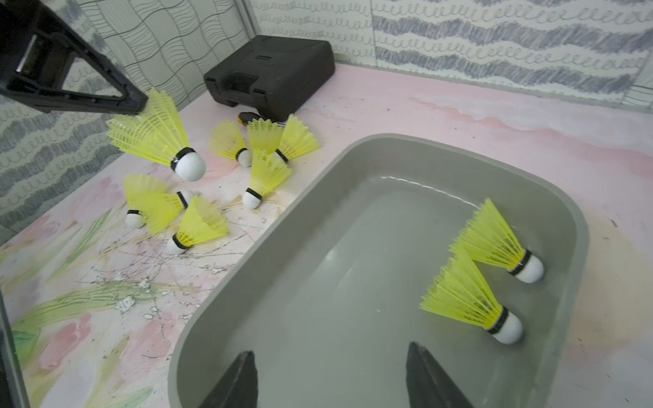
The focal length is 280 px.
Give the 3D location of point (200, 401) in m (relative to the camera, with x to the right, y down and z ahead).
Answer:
(-0.110, 0.161, 0.247)

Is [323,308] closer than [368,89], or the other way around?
[323,308]

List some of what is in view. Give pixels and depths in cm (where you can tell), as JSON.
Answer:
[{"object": "grey storage box", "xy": [201, 320], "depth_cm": 26.7}, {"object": "screwdriver", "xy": [246, 117]}, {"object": "black hard case", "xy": [274, 71], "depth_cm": 53.9}, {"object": "shuttlecock", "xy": [156, 132], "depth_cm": 25.1}]

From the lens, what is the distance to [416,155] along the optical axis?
1.146ft

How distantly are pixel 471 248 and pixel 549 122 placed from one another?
0.261 metres

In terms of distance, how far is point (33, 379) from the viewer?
339mm

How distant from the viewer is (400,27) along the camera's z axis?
20.94 inches

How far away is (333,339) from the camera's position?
0.933ft

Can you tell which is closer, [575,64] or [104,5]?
[575,64]

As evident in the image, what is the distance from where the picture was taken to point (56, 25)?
0.204m

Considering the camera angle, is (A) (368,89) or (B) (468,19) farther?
(A) (368,89)

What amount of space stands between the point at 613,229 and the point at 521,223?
0.290ft

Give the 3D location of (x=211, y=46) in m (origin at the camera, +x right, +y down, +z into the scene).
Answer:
(-0.298, -0.380, 0.732)

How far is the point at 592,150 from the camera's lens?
34.9 centimetres

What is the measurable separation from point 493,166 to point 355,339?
219 millimetres

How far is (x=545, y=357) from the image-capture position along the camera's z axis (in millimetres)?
187

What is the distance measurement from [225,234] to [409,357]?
0.359 metres

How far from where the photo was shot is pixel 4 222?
21.56 inches
